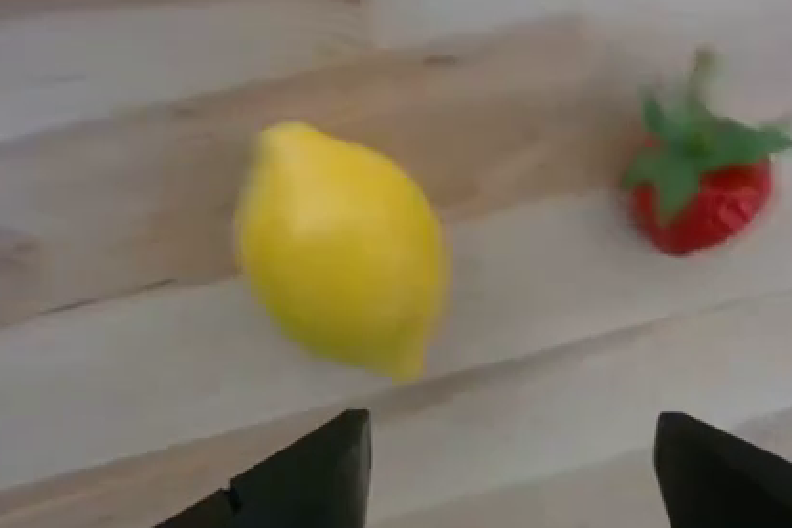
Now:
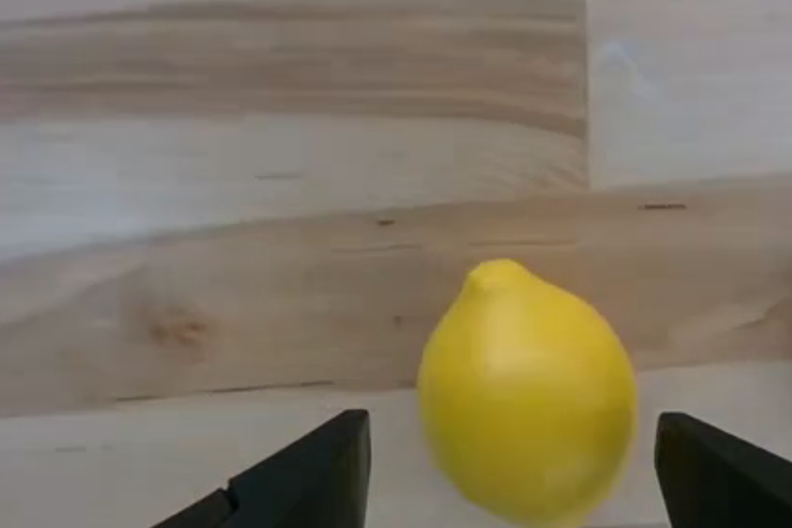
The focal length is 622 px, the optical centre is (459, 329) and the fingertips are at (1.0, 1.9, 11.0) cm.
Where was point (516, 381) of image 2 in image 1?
[324, 233]
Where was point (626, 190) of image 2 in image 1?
[409, 47]
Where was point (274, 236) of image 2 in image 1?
[75, 142]
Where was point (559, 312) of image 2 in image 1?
[350, 163]
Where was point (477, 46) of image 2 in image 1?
out of view
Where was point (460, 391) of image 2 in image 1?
[274, 253]
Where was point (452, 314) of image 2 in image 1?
[252, 185]
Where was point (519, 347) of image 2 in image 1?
[321, 202]
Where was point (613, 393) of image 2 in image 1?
[418, 233]
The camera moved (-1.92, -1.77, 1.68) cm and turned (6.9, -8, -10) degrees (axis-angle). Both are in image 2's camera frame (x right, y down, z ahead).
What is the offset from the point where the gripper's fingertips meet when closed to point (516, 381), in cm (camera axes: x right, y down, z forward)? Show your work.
Match in image 1: (324, 233)
Lens distortion: small
With the camera's turn undone = (324, 233) rotated by (-6.9, 8, 10) degrees = (425, 296)
Disparity in x = 425 − 516 = -91 px
Pixels from centre = 425 − 459 = -34 px
Depth = (focal length × move right − pixels from centre × move ahead) ÷ disparity = (622 × (-1.92) − (-34) × 1.68) ÷ (-91) = (-1194.24 − (-57.12)) ÷ (-91) = -1137.12 ÷ (-91) = 12.5 cm
Right of the camera = (x − centre x) × depth ÷ focal length = (516 − 459) × 12.5 ÷ 622 = 1.1 cm
Down from the camera = (y − centre y) × depth ÷ focal length = (381 − 329) × 12.5 ÷ 622 = 1.0 cm
Offset = (right, down, depth) − fingertips = (1.1, 1.0, 12.5) − (1.0, 1.9, 11.0) = (0.1, -0.9, 1.5) cm
Between the fingers? no
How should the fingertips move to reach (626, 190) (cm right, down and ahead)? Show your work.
Match in image 1: (409, 47)
Lens distortion: small
With the camera's turn undone = (409, 47) rotated by (-6.9, 8, 10) degrees = (537, 135)
Disparity in x = 537 − 626 = -89 px
Pixels from centre = 537 − 459 = 78 px
Depth = (focal length × move right − pixels from centre × move ahead) ÷ disparity = (622 × (-1.92) − 78 × 1.68) ÷ (-89) = (-1194.24 − 131.04) ÷ (-89) = -1325.28 ÷ (-89) = 14.9 cm
Right of the camera = (x − centre x) × depth ÷ focal length = (626 − 459) × 14.9 ÷ 622 = 4.0 cm
Down from the camera = (y − centre y) × depth ÷ focal length = (190 − 329) × 14.9 ÷ 622 = -3.3 cm
Offset = (right, down, depth) − fingertips = (4.0, -3.3, 14.9) − (1.0, 1.9, 11.0) = (3.0, -5.2, 3.9) cm
Between the fingers? no
